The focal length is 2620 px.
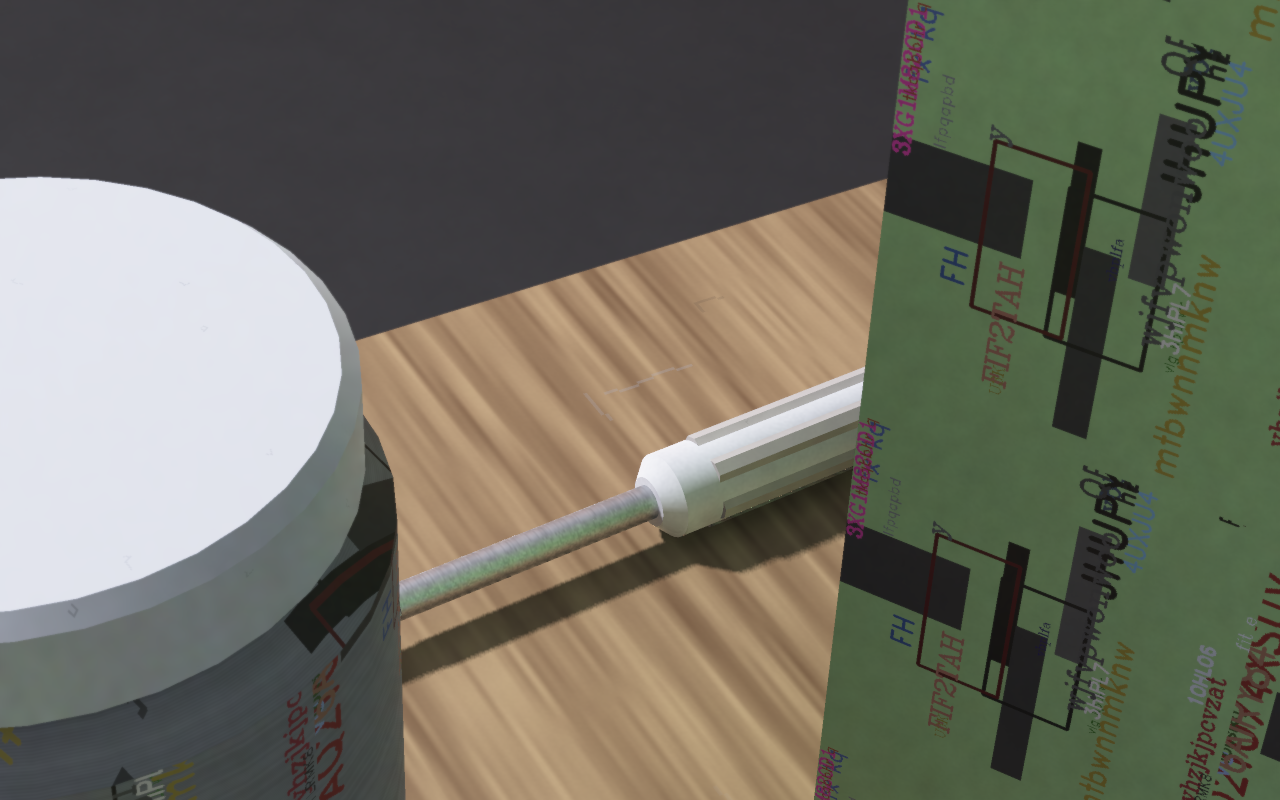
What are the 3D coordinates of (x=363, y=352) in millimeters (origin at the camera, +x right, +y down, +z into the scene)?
(-50, -9, 478)

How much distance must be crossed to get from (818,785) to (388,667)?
0.090 meters

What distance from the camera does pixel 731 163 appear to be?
1771 millimetres

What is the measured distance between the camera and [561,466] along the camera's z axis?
0.456 meters

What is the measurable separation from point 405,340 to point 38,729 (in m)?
0.238

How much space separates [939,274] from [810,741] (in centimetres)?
13.4

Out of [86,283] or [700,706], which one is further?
[700,706]

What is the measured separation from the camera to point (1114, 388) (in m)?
0.288

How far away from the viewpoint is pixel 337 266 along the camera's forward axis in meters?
1.666

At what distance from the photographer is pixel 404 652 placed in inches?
16.51

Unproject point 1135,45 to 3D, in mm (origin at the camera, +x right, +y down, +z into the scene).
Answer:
(50, -36, 263)

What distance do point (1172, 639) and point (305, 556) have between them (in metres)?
0.107

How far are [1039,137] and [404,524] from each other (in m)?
0.193

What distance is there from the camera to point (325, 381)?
0.868 feet

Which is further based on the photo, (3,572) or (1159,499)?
(1159,499)

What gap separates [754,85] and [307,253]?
36.3 cm

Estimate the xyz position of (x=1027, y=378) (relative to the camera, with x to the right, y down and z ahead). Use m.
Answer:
(0.043, -0.002, 0.294)

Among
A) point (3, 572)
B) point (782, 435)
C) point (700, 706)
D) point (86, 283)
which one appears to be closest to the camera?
point (3, 572)

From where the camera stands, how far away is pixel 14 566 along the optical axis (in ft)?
0.794

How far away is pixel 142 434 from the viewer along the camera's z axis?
0.257m

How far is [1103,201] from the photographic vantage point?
27.5 centimetres

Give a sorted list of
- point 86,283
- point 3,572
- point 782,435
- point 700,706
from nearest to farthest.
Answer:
1. point 3,572
2. point 86,283
3. point 700,706
4. point 782,435

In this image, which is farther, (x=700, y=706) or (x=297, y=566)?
(x=700, y=706)
